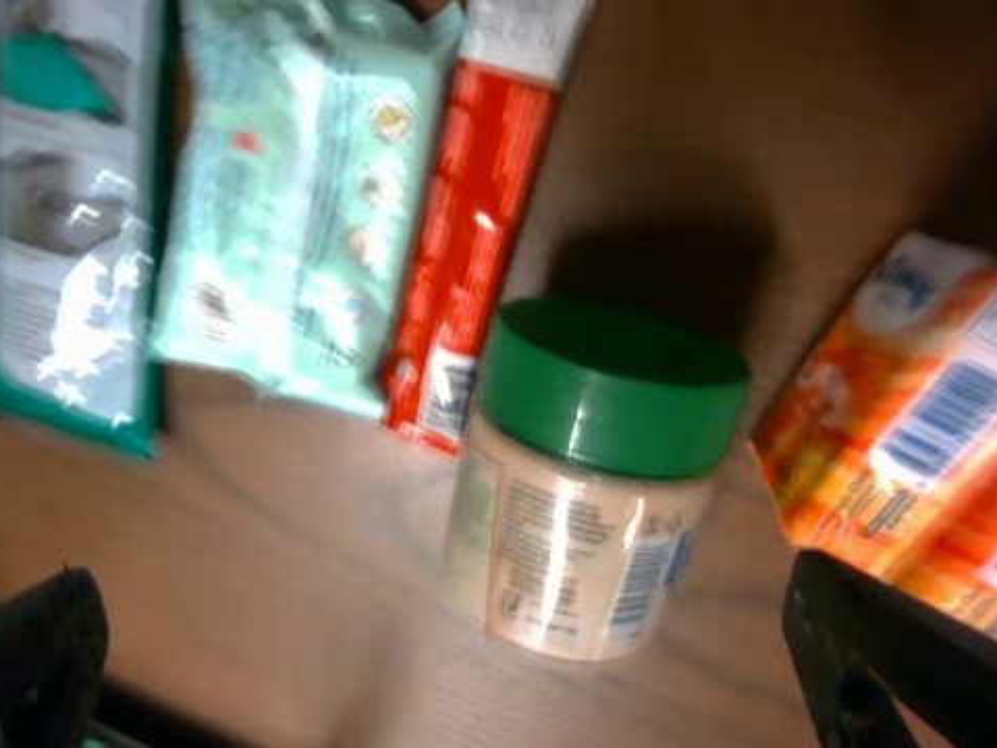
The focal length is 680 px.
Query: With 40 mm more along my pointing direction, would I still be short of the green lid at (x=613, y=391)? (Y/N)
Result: Y.
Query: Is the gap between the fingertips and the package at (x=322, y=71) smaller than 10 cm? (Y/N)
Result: N.
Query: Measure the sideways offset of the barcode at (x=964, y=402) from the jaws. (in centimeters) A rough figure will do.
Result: right by 11
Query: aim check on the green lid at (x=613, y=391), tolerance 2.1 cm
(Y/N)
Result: N.
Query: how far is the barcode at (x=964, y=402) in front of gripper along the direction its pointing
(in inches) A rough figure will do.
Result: 2
